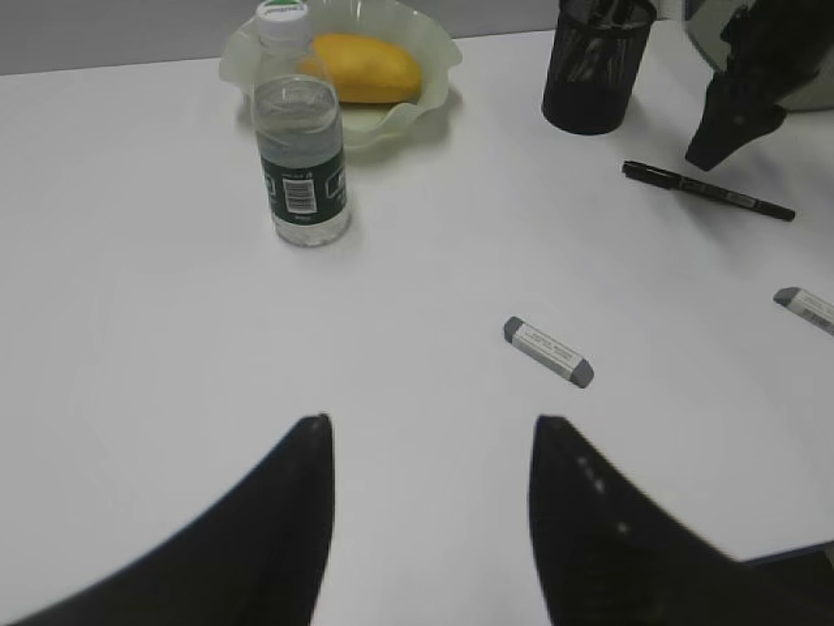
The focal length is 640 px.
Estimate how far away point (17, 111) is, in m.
0.607
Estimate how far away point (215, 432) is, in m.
0.388
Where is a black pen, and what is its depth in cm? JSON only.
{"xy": [644, 172], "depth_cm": 54.9}
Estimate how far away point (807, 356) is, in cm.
43.3
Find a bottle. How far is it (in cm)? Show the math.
Pixel: (296, 116)
Edge pixels: (255, 127), (340, 117)
Span in the image = sqrt((340 - 255)^2 + (127 - 117)^2) = 86 px
Physical span ≈ 5.7 cm
Distance = focal length * physical span / span in the image = 640 * 5.7 / 86 = 42.4 cm
